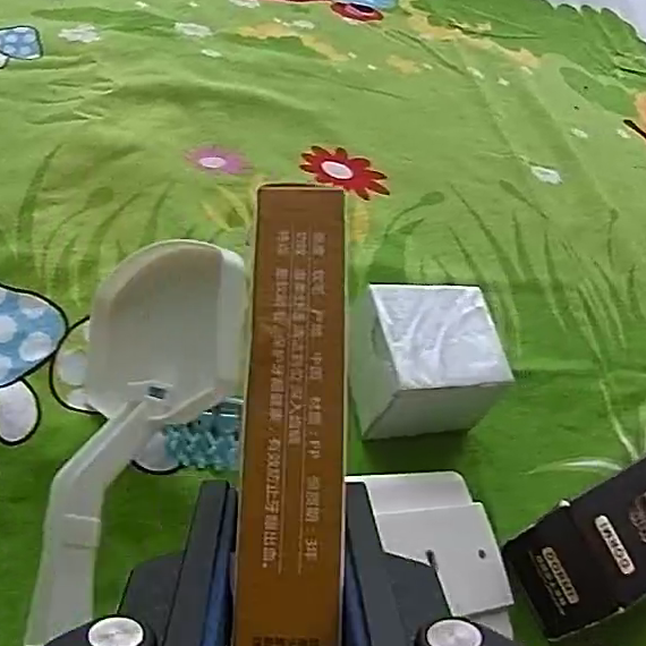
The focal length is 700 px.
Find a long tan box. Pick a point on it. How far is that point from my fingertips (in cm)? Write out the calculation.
Where the fingertips would meet: pixel (275, 499), depth ~ 13.1 cm
Long tan box: pixel (296, 419), depth ~ 9.9 cm
Ahead = object depth - fingertip depth = 9.9 - 13.1 = -3.2 cm
Right of the fingertips ~ 0.3 cm
Down from the fingertips ~ -2.0 cm
Total distance = sqrt(ahead**2 + right**2 + down**2) = sqrt((-3.2)**2 + 0.3**2 + (-2.0)**2) = 3.8 cm
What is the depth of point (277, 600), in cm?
8.8
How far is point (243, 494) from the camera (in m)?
0.094
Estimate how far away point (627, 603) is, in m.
0.171
